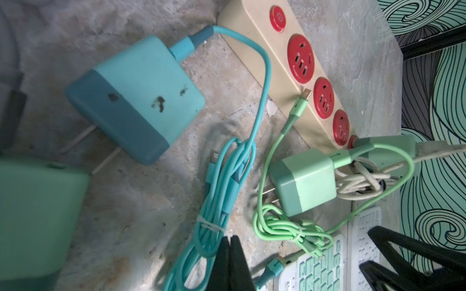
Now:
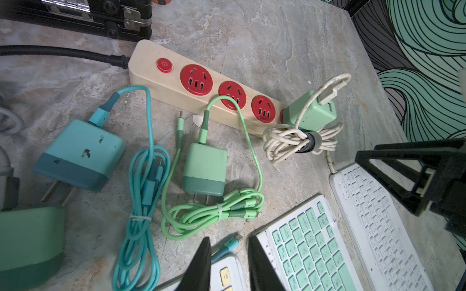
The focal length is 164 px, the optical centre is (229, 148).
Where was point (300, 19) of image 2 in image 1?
[374, 39]
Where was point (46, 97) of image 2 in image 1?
out of view
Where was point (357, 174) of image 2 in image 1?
[367, 221]
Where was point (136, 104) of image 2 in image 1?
[215, 52]
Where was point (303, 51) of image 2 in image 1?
[367, 77]
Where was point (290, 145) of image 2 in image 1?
[369, 187]
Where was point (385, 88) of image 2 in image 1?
hidden
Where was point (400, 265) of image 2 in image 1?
out of view
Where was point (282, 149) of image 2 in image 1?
[357, 187]
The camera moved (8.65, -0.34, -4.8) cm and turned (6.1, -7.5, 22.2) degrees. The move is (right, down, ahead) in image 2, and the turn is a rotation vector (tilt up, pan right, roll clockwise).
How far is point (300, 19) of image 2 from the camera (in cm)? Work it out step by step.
Match in image 1: (374, 39)
Lens distortion: small, but non-square pixels can throw off triangulation
Estimated depth ~ 38.6 cm
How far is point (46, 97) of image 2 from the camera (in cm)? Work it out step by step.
Match in image 1: out of view, so can't triangulate
Estimated depth ~ 15.0 cm
